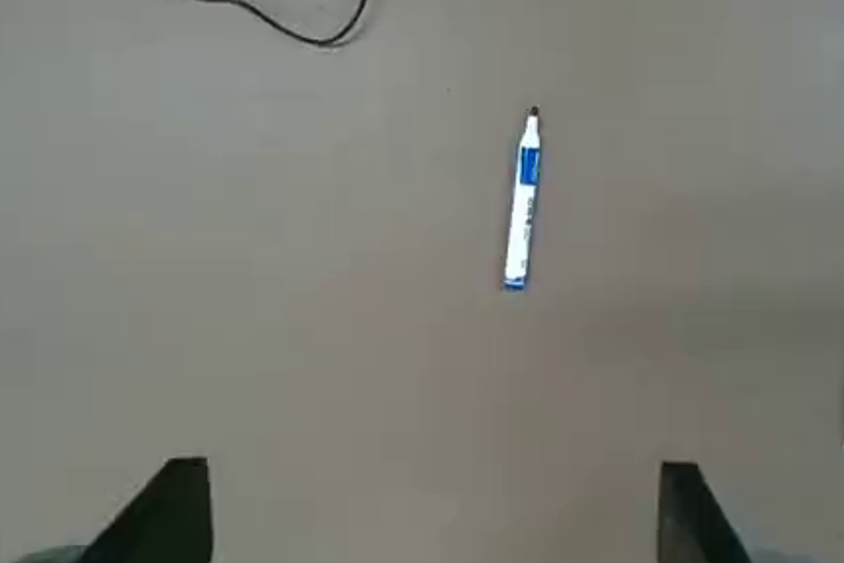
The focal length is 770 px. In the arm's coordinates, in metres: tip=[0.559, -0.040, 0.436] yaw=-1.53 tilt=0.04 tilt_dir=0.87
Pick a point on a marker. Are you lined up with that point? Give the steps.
Marker: at (530, 149)
Going straight down, the gripper lands at: (496, 235)
Error right in the picture: about 0.025 m
Error up in the picture: about 0.066 m
Picture right, in the arm's axes = (cos(yaw), sin(yaw)) = (cos(-1.53), sin(-1.53)) = (0.041, -0.999)
Picture up, in the arm's axes = (-sin(yaw), cos(yaw)) = (0.999, 0.041)
Move = error right * picture right + error up * picture up = 0.025 * (0.041, -0.999) + 0.066 * (0.999, 0.041) = (0.067, -0.022) m
Goal = tip + move = (0.559, -0.040) + (0.067, -0.022) = (0.626, -0.062) m
Length of the move = sqrt(0.067^2 + (-0.022)^2) = 0.071 m
Lined up (within 0.02 m)? 0.071 >= 0.02, so no
